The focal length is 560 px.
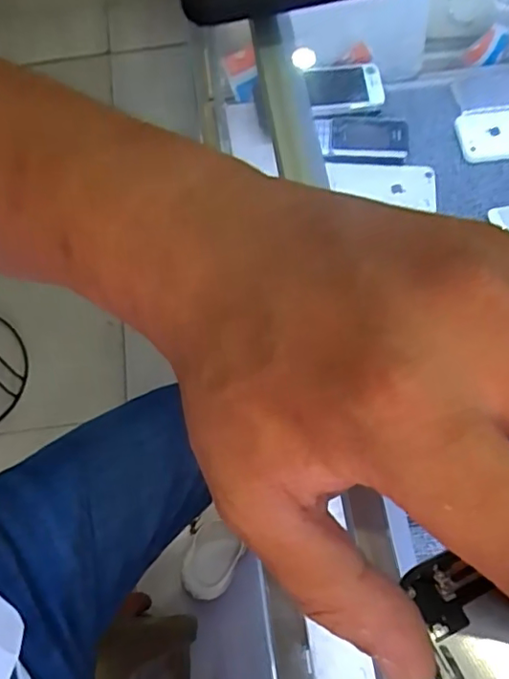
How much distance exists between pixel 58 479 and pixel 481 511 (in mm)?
522

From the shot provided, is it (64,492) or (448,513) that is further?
(64,492)

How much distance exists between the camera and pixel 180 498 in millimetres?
590

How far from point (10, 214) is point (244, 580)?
909mm

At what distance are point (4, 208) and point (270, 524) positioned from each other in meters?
0.152

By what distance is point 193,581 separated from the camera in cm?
96.3

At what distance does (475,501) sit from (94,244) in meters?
0.130

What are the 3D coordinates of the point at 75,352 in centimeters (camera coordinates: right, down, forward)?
(-40.0, 4.4, 127.3)

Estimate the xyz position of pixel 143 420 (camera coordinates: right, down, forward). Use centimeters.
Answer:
(-12.4, 9.6, 62.3)

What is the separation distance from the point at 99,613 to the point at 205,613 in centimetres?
50.9

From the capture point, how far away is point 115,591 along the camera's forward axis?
53.2cm

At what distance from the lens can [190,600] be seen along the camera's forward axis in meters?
0.964

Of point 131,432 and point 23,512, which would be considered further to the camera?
point 131,432

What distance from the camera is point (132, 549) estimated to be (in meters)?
0.551

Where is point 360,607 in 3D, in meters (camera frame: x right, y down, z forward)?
(0.026, 0.065, 0.123)

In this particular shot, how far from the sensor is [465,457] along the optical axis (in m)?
0.104

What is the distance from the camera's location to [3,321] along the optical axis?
1277 mm

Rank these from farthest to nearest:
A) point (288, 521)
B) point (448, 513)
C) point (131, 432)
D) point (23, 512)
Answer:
point (131, 432)
point (23, 512)
point (288, 521)
point (448, 513)

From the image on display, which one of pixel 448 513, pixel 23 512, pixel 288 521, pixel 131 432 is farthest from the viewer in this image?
pixel 131 432

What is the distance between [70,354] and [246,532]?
3.963 ft

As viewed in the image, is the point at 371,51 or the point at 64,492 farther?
the point at 371,51

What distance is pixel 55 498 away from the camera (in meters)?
0.537

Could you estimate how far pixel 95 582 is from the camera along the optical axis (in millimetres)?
517
